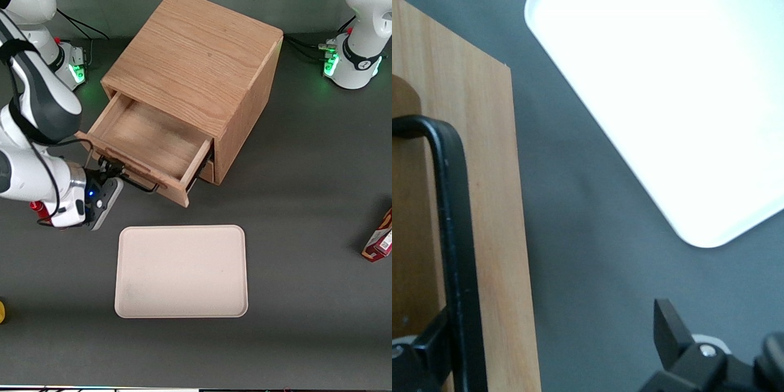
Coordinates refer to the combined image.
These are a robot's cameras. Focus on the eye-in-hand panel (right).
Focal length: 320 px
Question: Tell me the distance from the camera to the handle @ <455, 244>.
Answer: approx. 11.7 cm

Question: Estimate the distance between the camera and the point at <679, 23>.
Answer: approx. 33.7 cm

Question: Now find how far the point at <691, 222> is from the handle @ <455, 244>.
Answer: approx. 27.7 cm

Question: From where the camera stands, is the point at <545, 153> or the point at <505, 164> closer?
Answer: the point at <505, 164>

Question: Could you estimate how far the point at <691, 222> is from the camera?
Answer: approx. 34.2 cm

